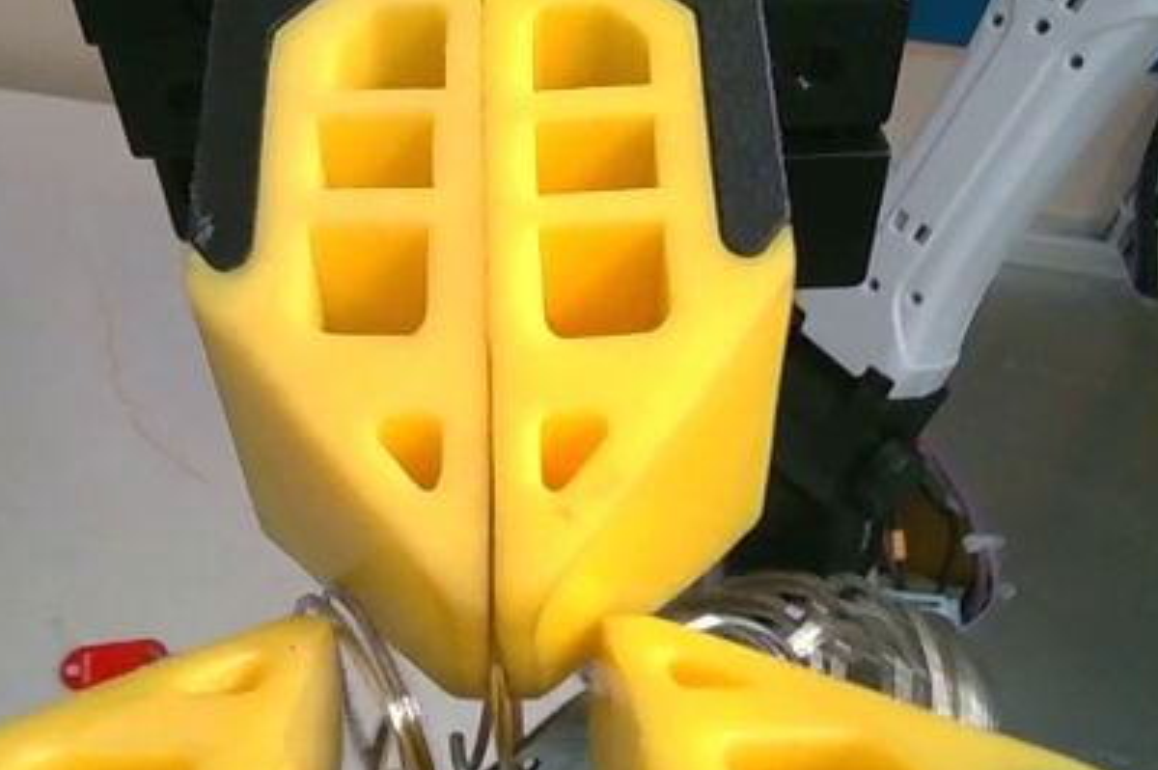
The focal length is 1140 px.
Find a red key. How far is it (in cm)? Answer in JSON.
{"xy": [82, 658], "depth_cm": 52.8}
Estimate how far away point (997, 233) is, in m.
0.454
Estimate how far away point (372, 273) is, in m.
0.098
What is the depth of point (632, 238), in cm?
9.5
